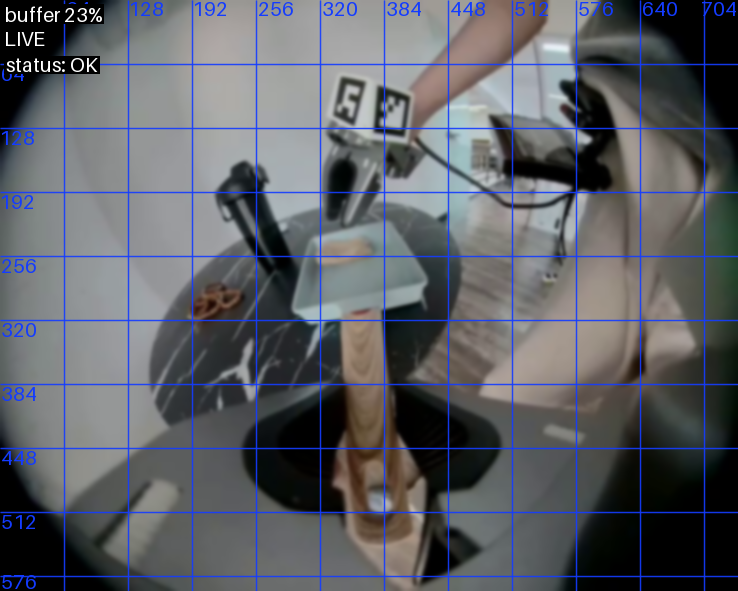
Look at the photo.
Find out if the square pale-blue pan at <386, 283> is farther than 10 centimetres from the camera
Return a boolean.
true
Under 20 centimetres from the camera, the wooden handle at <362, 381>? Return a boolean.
true
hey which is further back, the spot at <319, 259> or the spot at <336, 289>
the spot at <319, 259>
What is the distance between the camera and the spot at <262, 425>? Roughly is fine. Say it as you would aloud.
four centimetres
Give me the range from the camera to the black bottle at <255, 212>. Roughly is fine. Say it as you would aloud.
twenty-six centimetres
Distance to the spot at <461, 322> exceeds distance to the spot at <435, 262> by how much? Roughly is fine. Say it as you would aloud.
seventy-one centimetres
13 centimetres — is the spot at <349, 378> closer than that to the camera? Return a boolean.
true
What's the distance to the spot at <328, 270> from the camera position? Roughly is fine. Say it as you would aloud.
thirty centimetres
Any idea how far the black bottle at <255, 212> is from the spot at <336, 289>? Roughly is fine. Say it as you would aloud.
twenty-one centimetres
